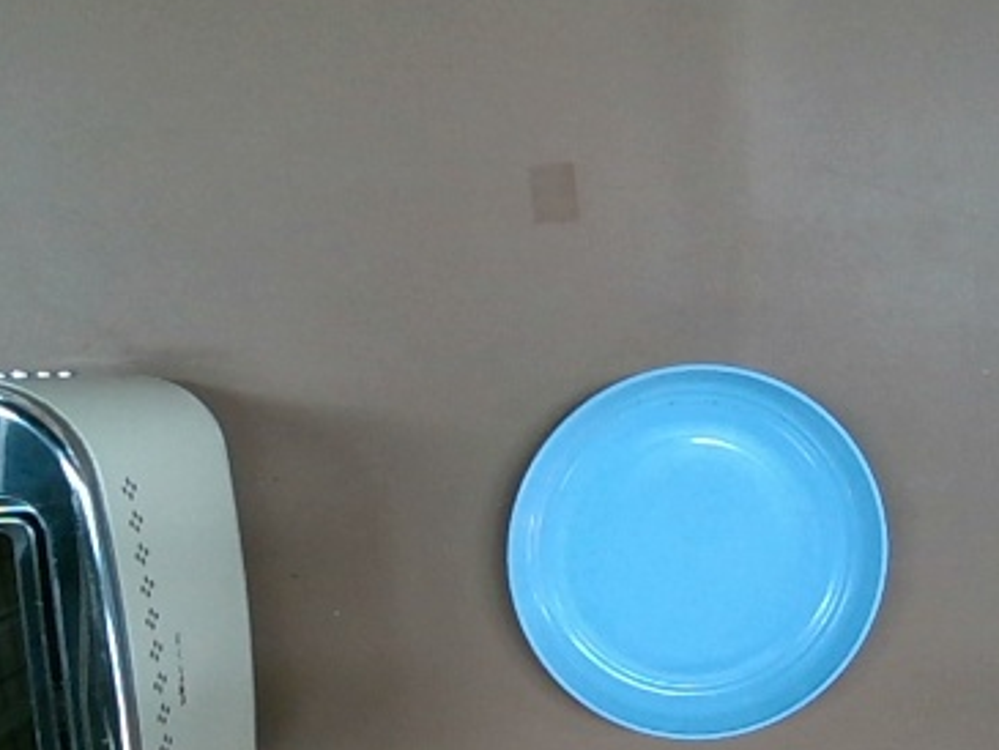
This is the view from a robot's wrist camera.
Which side edge of the image, right or left, would the blue plate near <702, 518> reach if pushed sideways along the longest route out? left
To bring the blue plate near <702, 518> to the middle of the view, should the image content be dragged right or left? left
